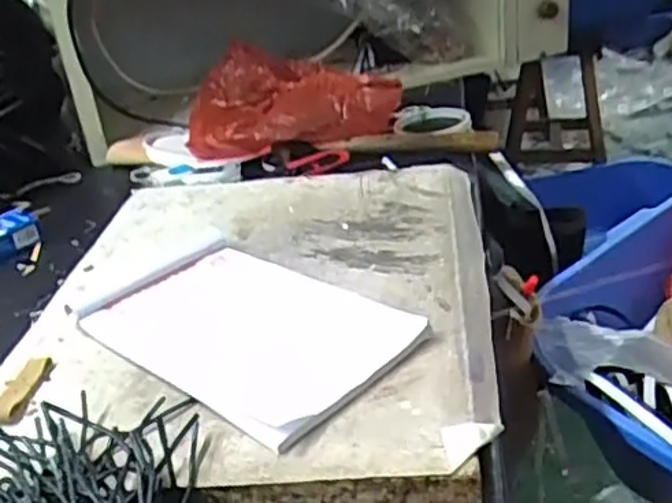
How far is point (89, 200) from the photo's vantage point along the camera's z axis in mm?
857

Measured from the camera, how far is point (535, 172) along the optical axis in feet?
6.64

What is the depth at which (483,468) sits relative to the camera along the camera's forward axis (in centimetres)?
38.6

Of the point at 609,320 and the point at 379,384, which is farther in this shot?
the point at 609,320

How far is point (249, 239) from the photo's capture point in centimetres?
63.0

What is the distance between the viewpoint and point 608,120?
2.50 metres

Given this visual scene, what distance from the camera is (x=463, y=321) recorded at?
0.49 meters

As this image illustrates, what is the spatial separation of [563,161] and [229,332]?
160.1cm

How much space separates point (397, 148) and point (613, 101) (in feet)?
6.65

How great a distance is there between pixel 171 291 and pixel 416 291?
179mm

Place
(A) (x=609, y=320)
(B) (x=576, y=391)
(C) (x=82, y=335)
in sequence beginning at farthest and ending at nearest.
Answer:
(A) (x=609, y=320) > (B) (x=576, y=391) > (C) (x=82, y=335)

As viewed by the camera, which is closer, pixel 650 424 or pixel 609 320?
pixel 650 424

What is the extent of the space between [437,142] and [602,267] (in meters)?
0.21

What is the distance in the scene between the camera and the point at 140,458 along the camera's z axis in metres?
0.39

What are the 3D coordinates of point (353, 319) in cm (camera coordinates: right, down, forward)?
(1.2, 4.5, 52.1)

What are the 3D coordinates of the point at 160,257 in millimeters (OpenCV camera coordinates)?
(-135, 5, 604)

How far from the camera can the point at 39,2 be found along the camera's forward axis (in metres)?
1.10

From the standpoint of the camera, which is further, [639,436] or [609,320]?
[609,320]

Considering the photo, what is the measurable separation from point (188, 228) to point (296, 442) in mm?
293

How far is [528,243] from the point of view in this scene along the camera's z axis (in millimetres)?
800

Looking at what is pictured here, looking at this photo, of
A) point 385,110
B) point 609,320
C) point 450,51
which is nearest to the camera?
point 609,320

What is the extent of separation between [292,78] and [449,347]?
1.921 ft

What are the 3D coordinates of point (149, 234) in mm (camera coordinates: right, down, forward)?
(-154, -14, 651)
